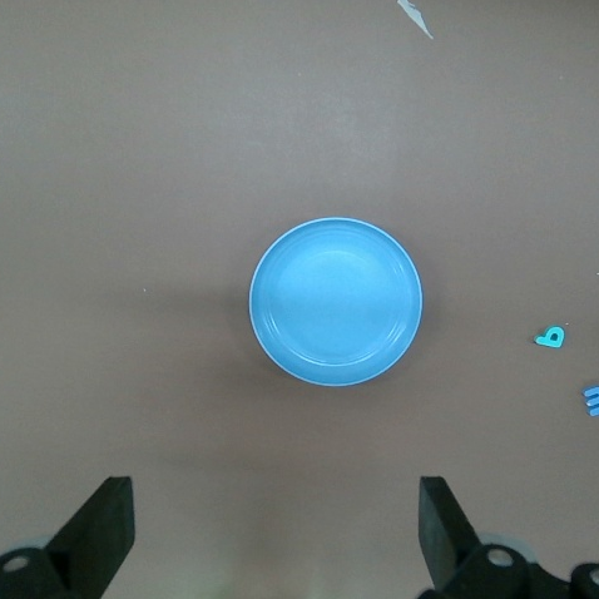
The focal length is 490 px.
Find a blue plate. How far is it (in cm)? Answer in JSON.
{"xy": [336, 288], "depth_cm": 56.7}
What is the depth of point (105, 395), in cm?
59.9
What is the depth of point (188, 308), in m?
0.577
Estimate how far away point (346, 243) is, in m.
0.554
